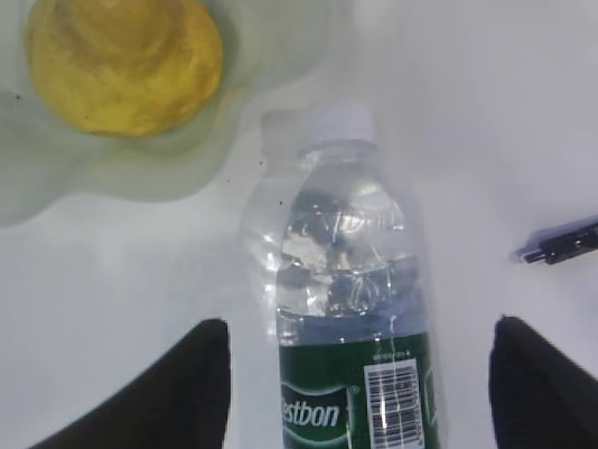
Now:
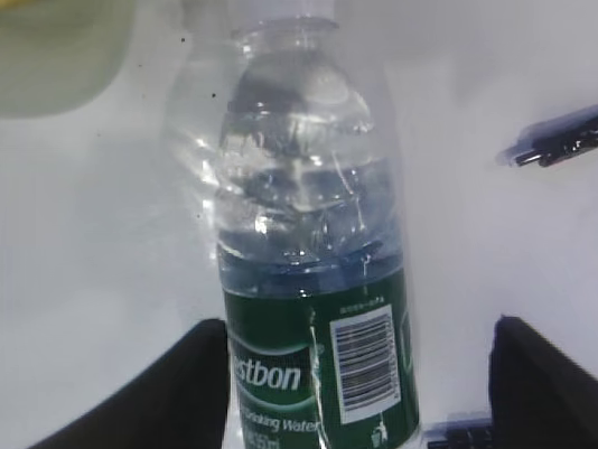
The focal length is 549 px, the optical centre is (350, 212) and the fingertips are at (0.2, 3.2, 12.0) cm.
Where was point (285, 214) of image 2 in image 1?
[330, 278]
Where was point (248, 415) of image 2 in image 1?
out of view
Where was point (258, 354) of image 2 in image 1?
[304, 395]
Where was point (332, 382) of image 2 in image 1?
[364, 420]
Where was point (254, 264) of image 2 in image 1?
[304, 318]
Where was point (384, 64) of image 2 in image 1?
[415, 182]
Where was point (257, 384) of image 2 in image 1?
[302, 424]
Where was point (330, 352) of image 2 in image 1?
[364, 393]
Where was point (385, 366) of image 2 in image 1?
[411, 413]
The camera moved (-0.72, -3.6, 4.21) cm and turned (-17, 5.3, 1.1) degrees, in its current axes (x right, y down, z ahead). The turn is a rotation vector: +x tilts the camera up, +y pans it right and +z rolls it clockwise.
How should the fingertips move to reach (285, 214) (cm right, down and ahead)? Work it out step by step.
Same point in image 1: (330, 278)
Lens distortion: small
With the camera's turn undone = (330, 278) rotated by (17, -5.3, -1.1) degrees = (278, 114)
Disparity in y = 114 - 214 = -100 px
Pixels from centre = 114 - 212 = -98 px
Depth = (focal length * move down - pixels from centre * move ahead) / disparity = (549 * (-3.6) - (-98) * 4.21) / (-100) = (-1976.4 - (-412.58)) / (-100) = -1563.82 / (-100) = 15.6 cm
Right of the camera = (x - centre x) * depth / focal length = (285 - 350) * 15.6 / 549 = -1.8 cm
Down from the camera = (y - centre y) * depth / focal length = (214 - 212) * 15.6 / 549 = 0.1 cm
From the fingertips = (right, down, depth) - fingertips = (-1.8, 0.1, 15.6) - (0.2, 3.2, 12.0) = (-2.0, -3.1, 3.6) cm
Between the fingers? no
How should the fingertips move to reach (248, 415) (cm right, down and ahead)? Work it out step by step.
Same point in image 1: out of view, so can't triangulate
Estimated depth ≈ 17.1 cm
Right of the camera = (x - centre x) * depth / focal length = (248 - 350) * 17.1 / 549 = -3.2 cm
Down from the camera = (y - centre y) * depth / focal length = (415 - 212) * 17.1 / 549 = 6.3 cm
From the fingertips = (right, down, depth) - fingertips = (-3.2, 6.3, 17.1) - (0.2, 3.2, 12.0) = (-3.4, 3.1, 5.1) cm
Between the fingers? no
